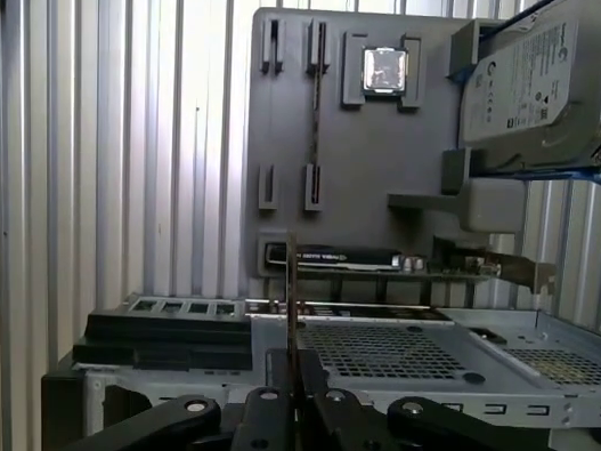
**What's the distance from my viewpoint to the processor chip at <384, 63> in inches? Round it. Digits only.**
14

